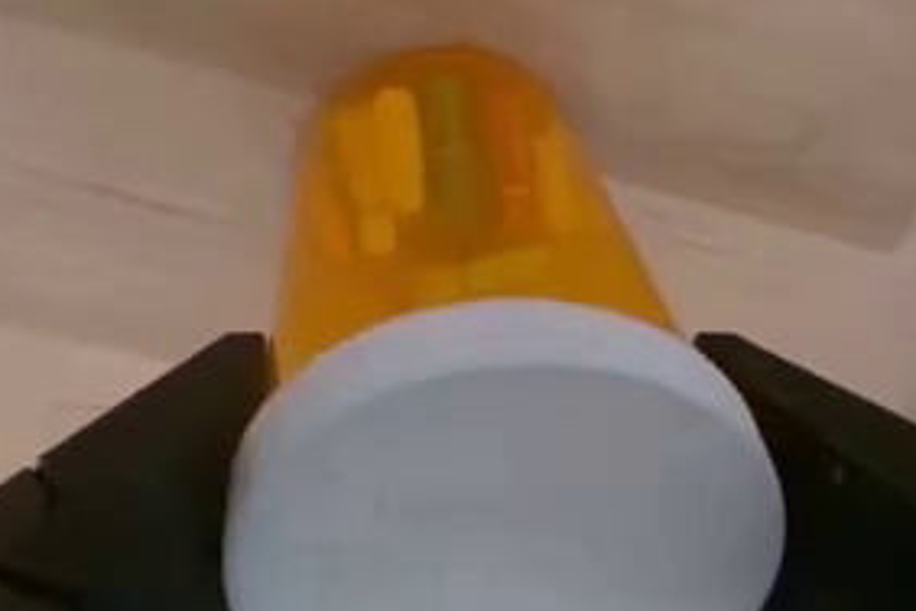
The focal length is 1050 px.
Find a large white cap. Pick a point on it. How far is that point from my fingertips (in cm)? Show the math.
Where the fingertips would meet: at (497, 375), depth ~ 10.9 cm
Large white cap: at (505, 511), depth ~ 7.9 cm
Forward = object depth - fingertip depth = 7.9 - 10.9 = -3.0 cm
Right of the fingertips ~ -0.2 cm
Down from the fingertips ~ 0.5 cm
Distance = sqrt(forward**2 + right**2 + down**2) = sqrt((-3.0)**2 + (-0.2)**2 + 0.5**2) = 3.0 cm
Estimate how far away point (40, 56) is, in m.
0.132
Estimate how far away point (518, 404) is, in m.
0.076
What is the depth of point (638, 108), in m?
0.140
